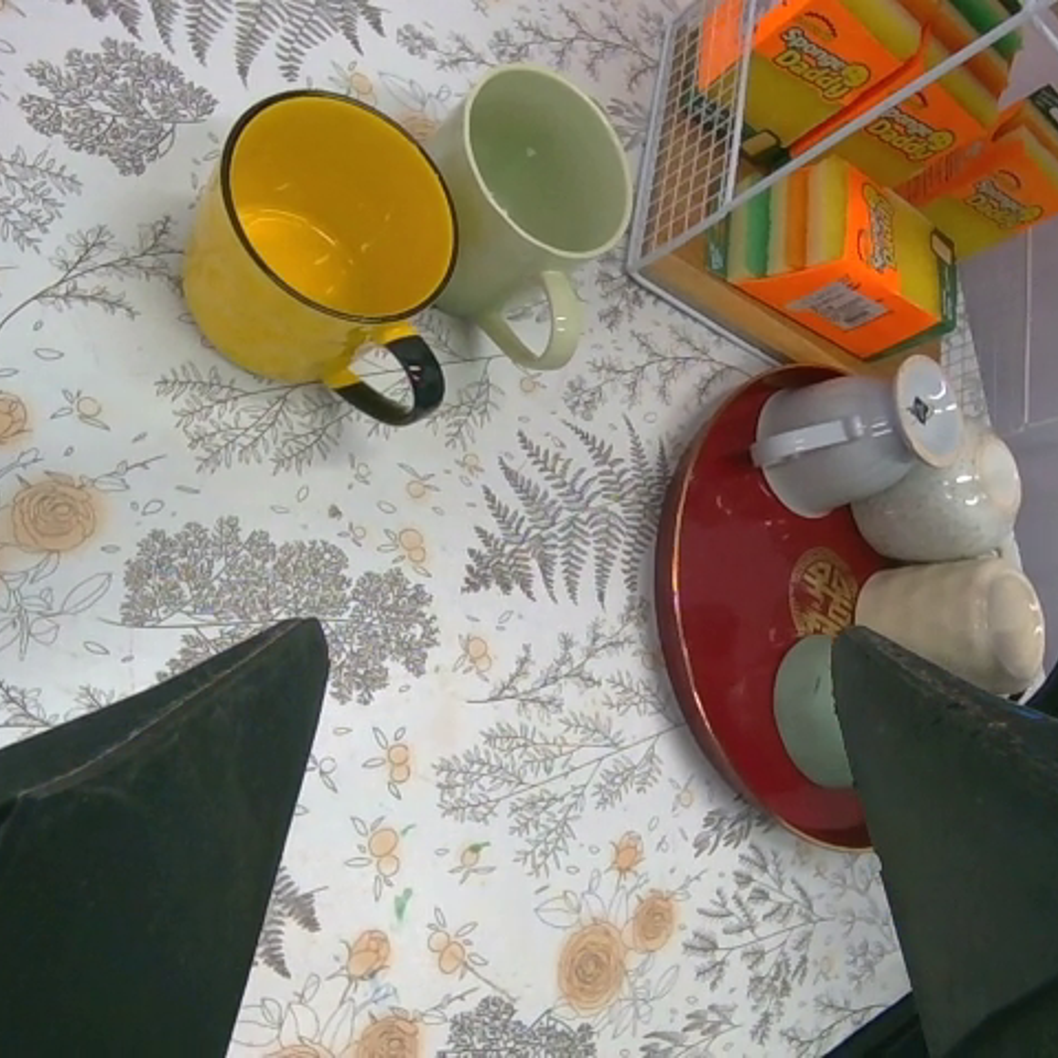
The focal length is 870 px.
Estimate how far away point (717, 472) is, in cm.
51.4
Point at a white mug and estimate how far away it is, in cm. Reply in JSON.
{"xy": [966, 616], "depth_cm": 50.7}
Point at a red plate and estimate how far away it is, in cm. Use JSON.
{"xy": [757, 578], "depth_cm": 52.3}
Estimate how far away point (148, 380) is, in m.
0.341
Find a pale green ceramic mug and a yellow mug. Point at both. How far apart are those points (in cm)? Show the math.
Pale green ceramic mug: pixel (530, 155), depth ≈ 40.3 cm
Yellow mug: pixel (325, 236), depth ≈ 37.7 cm
Offset in the image plane ≈ 10.0 cm
Depth offset = 40.3 - 37.7 = 2.6 cm
Straight-line distance = sqrt(offset in the image plane^2 + depth offset^2) = sqrt(10.0^2 + 2.6^2) = 10.3 cm
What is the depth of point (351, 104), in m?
0.318
